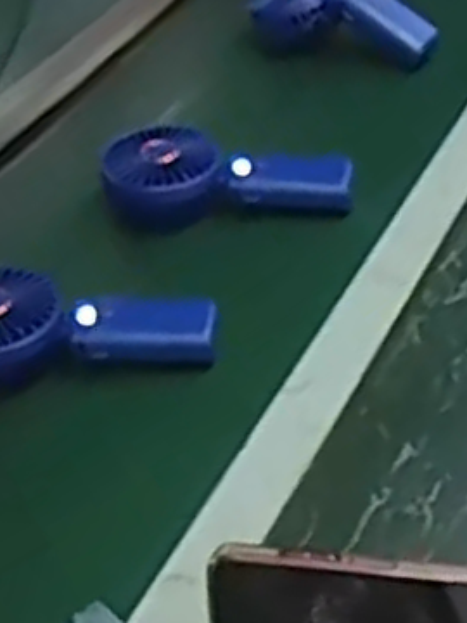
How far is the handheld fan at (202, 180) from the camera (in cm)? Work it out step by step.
Edges: (101, 177), (354, 177)
Real span ≈ 18.5 cm
Span in the image = 354 − 101 = 253 px
Focal length ≈ 1160 px
Distance from the camera = focal length × real span ÷ span in the image = 1160 × 18.5 ÷ 253 = 84.8 cm
